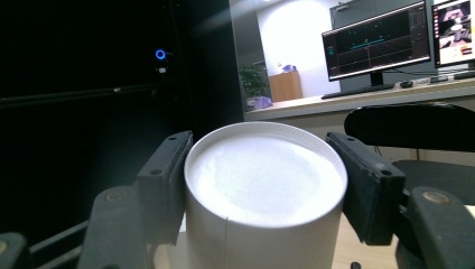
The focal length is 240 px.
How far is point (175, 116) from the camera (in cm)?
173.0
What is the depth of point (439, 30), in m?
1.366
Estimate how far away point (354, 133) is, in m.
0.991
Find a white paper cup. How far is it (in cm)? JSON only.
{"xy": [266, 172], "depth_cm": 8.8}
